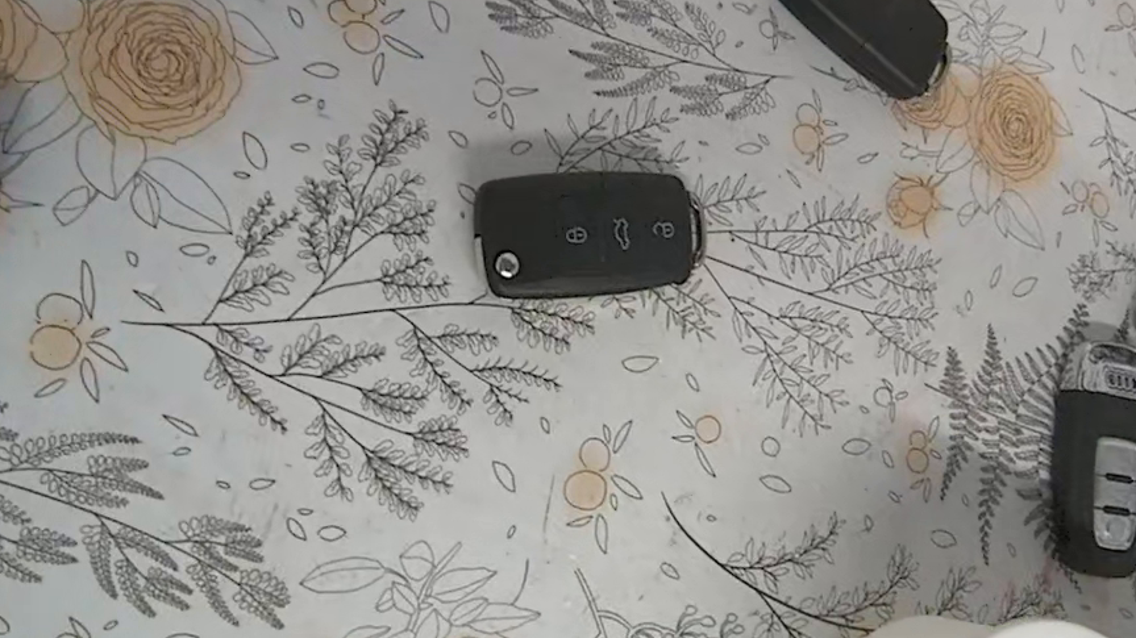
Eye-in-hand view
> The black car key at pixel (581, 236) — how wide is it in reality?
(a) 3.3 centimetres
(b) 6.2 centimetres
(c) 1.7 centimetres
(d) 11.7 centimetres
a
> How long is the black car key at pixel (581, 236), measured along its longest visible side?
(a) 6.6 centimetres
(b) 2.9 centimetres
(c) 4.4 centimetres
a
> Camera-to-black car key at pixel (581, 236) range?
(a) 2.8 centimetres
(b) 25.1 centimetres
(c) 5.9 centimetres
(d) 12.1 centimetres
b
